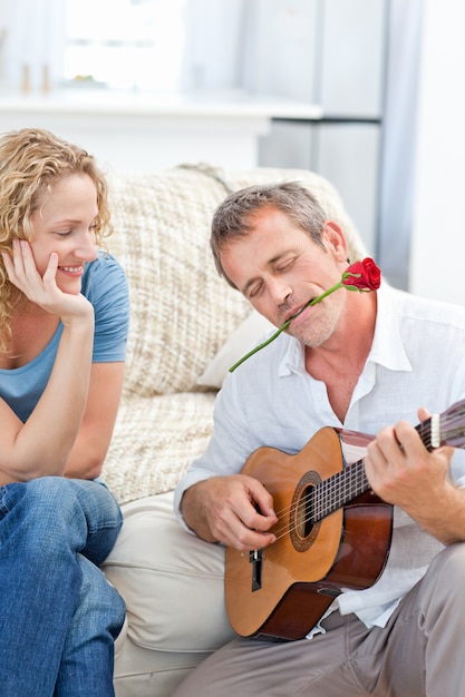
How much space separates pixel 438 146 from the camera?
6.59 m

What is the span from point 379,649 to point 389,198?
6.50 meters

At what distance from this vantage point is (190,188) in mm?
4516

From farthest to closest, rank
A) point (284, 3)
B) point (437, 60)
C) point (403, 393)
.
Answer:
point (284, 3) → point (437, 60) → point (403, 393)

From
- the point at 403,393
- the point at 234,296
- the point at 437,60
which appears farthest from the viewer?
the point at 437,60

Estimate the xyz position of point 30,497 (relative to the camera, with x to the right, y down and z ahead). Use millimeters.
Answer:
(-318, 234, 2730)

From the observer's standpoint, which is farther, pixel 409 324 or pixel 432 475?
pixel 409 324

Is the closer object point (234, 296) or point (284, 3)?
point (234, 296)

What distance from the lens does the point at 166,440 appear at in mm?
3823

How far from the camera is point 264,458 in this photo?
298 centimetres

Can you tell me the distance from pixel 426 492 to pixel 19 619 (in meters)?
0.65

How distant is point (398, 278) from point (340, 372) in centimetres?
620

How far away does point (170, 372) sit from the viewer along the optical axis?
4302 mm

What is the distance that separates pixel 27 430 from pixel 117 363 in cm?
32

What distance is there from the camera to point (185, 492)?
309 cm

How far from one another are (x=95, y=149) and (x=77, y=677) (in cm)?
463

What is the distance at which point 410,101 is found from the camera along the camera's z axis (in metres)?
8.75

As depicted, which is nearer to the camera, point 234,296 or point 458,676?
point 458,676

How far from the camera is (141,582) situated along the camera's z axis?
3027 millimetres

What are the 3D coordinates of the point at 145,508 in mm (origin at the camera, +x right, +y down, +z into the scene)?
(-165, 303, 3285)

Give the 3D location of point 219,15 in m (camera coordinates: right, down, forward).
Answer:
(-0.07, -1.78, 9.23)

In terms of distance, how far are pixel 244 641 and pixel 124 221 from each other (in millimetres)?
1610

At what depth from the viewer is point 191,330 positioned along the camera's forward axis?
14.2ft
